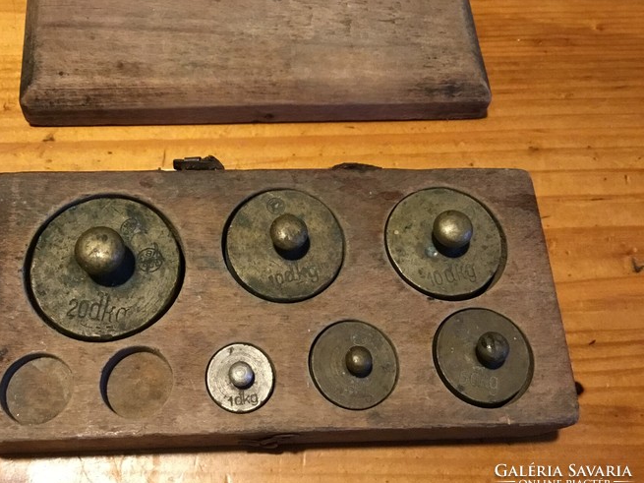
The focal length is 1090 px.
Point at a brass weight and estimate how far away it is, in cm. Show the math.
Location: (104, 268)
Opposite edges: (31, 293), (177, 244)
Size in the image = √((177 − 31)² + (293 − 244)²) = 154 px
Real size ≈ 3.7 cm
Distance from the camera = focal length × real size / size in the image = 1090 × 3.7 / 154 = 26.2 cm
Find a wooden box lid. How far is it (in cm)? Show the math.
Location: (249, 30)
Opposite edges: (29, 30), (473, 30)
Size in the image = 473 − 29 = 444 px
Real size ≈ 12.2 cm
Distance from the camera = focal length × real size / size in the image = 1090 × 12.2 / 444 = 30.0 cm
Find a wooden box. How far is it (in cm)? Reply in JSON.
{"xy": [257, 317], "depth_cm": 26.0}
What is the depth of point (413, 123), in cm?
30.7
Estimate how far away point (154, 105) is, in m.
0.29
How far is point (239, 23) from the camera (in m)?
0.30
